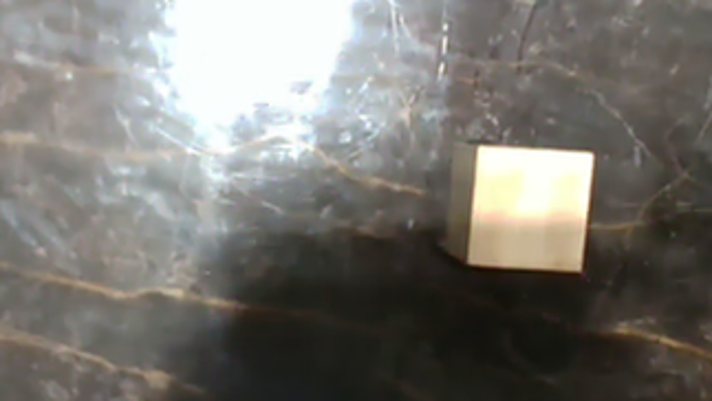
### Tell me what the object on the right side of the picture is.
It is a plain, pale beige block.

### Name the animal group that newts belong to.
Newts are amphibians.

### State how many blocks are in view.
One block

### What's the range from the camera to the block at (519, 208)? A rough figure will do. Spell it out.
Twenty-five centimetres.

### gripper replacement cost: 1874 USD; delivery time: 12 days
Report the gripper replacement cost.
The gripper replacement cost is 1874 USD.

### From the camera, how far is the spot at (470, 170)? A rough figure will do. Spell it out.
Twenty-five centimetres.

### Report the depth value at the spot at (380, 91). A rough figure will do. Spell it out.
Twenty-seven centimetres.

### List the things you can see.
A pale block, a dark marbled surface, a bright glare

